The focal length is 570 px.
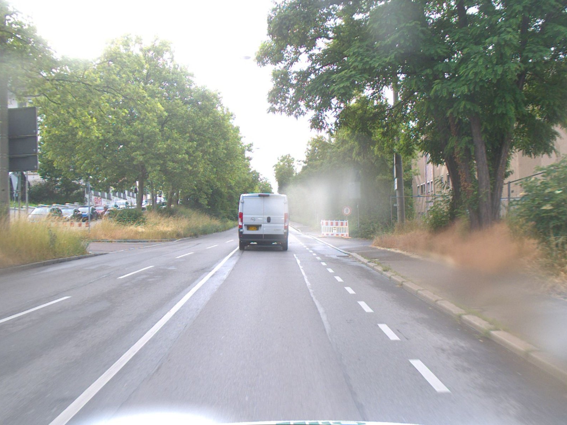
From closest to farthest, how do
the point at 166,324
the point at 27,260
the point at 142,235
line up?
the point at 166,324 → the point at 27,260 → the point at 142,235

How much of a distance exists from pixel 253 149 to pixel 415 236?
139 ft

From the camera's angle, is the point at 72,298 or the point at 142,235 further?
the point at 142,235

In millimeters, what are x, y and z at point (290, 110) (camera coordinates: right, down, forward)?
(229, -3192, 18807)

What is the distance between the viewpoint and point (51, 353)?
21.4 feet

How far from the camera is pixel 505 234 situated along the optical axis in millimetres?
14872

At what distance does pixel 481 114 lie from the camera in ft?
53.1

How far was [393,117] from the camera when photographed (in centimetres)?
2239

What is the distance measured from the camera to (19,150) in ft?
62.9

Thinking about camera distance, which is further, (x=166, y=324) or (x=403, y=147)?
(x=403, y=147)

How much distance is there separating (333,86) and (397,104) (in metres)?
4.68

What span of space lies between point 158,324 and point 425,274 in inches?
280

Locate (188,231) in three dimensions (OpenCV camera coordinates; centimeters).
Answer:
(-626, 116, 3771)

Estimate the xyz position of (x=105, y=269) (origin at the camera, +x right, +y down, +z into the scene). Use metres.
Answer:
(-4.97, 1.51, 16.03)

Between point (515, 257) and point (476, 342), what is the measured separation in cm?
623

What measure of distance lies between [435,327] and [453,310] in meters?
1.24

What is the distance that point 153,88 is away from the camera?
3791 centimetres

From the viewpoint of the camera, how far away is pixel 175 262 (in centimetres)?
1800

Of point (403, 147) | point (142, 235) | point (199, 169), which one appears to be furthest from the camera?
point (199, 169)

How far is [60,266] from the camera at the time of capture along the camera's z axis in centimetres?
1790

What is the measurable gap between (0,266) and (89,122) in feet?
20.7

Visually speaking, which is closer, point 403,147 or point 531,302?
point 531,302

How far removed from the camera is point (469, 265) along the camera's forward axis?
13111 mm
